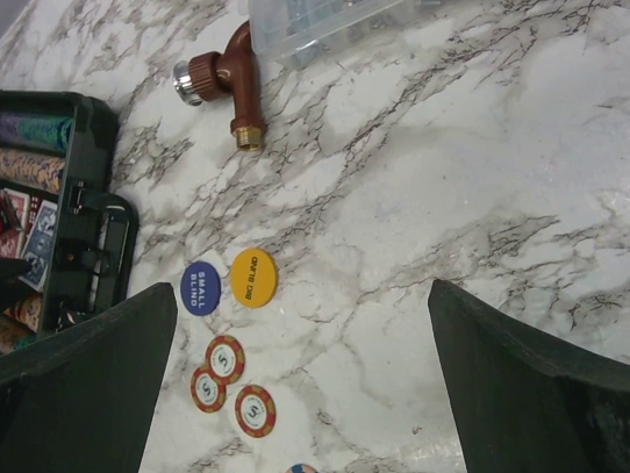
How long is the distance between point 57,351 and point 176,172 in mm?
359

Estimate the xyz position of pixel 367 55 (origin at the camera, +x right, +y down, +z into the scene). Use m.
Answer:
(0.038, -0.129, 0.323)

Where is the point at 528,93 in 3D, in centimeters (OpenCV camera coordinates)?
(12.5, -8.4, 26.2)

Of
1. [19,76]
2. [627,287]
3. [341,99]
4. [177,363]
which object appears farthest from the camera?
[19,76]

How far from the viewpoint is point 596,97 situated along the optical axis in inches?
9.56

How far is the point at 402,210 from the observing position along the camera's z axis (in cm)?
30.2

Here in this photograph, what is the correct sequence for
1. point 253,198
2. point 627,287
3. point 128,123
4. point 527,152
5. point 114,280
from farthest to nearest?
point 128,123 → point 114,280 → point 253,198 → point 527,152 → point 627,287

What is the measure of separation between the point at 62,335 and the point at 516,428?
0.313 ft

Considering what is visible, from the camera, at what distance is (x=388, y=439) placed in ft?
0.979

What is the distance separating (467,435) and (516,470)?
0.029 m

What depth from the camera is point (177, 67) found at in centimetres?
37.9

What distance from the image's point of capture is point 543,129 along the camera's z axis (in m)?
0.257

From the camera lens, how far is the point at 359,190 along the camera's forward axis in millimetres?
321

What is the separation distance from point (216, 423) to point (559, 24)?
0.378m

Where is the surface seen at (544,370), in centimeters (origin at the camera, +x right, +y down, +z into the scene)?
(3.8, 2.2, 7.6)

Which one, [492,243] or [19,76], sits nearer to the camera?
[492,243]

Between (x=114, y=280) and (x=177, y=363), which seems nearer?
(x=177, y=363)

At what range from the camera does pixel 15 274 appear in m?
0.443

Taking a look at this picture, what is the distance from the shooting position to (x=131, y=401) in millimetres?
113

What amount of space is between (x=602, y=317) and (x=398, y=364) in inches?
4.79

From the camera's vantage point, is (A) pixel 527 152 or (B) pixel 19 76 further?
(B) pixel 19 76

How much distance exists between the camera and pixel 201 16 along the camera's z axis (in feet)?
1.392

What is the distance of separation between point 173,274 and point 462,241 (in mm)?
266
